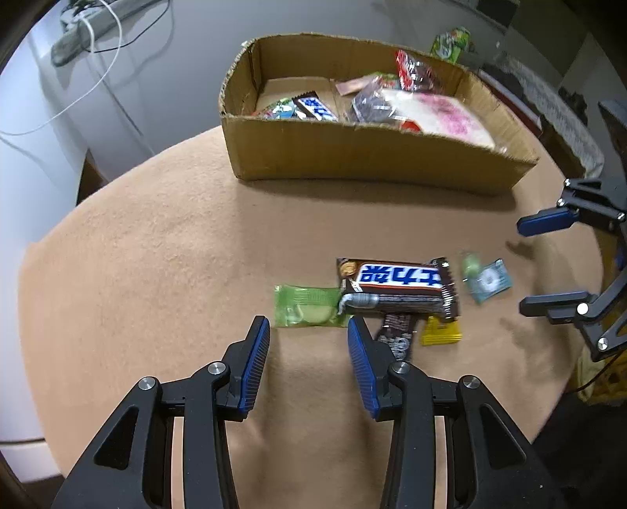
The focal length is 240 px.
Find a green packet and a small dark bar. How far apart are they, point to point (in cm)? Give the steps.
Green packet: pixel (306, 311), depth ≈ 13.6 cm
Small dark bar: pixel (396, 338), depth ≈ 12.7 cm
Difference across the image ≈ 5.4 cm
Depth difference = 13.6 - 12.7 = 0.9 cm
Total distance = √(difference across the image² + depth difference²) = √(5.4² + 0.9²) = 5.5 cm
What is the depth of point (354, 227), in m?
0.159
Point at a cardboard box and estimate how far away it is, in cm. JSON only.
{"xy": [372, 153], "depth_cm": 13.4}
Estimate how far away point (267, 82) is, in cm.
21.2
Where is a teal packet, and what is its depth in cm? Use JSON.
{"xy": [489, 280], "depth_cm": 14.7}
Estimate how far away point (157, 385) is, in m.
0.062
